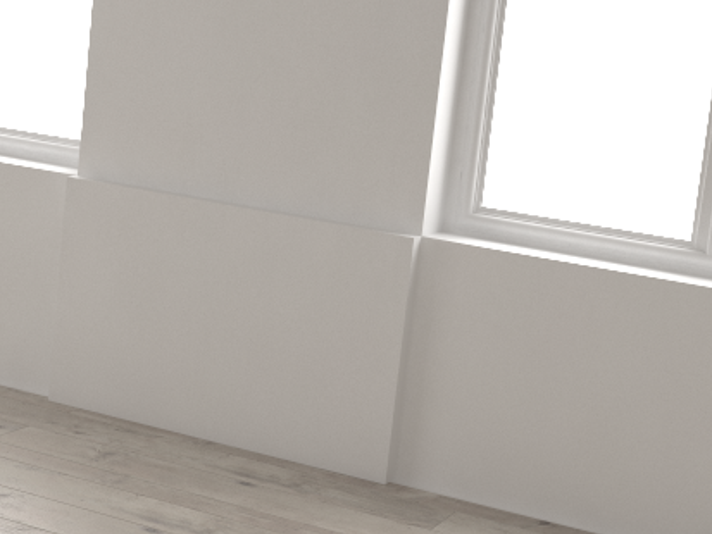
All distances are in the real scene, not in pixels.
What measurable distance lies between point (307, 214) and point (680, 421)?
1.39 metres

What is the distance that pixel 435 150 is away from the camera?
4.92 metres

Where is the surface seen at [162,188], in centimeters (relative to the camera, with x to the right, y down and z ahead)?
(-68, -28, 533)

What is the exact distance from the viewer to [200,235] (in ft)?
17.1

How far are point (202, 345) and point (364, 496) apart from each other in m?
0.82

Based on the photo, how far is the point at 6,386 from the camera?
18.6 ft

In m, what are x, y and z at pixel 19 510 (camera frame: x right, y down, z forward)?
(-0.97, 0.70, 4.42)

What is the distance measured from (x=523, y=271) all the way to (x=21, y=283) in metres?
1.95

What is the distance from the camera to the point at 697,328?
181 inches

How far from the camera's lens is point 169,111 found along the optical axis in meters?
5.28

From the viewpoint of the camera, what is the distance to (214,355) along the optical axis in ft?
17.2

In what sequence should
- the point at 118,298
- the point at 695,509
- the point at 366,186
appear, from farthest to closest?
the point at 118,298
the point at 366,186
the point at 695,509

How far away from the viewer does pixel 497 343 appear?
487 cm

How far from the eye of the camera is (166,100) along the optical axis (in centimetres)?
528

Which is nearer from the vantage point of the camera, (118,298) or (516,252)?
(516,252)

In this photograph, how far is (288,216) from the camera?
5.06 metres

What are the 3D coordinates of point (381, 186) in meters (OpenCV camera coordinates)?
(0.08, -0.26, 4.98)

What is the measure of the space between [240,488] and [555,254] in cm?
125

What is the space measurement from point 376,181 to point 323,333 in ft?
1.75

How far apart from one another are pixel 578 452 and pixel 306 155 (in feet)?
4.32

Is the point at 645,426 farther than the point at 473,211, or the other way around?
the point at 473,211

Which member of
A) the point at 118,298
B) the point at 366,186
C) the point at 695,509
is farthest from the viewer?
the point at 118,298
